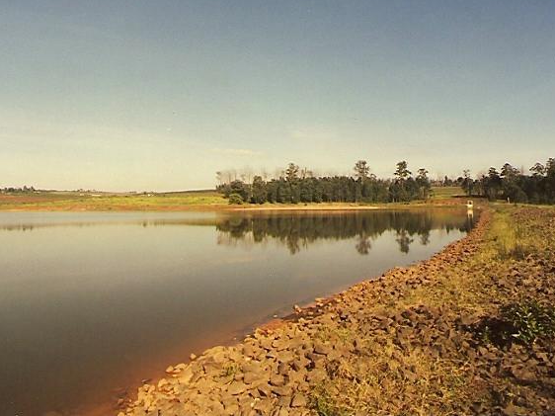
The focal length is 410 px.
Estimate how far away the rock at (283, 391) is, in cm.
737.3
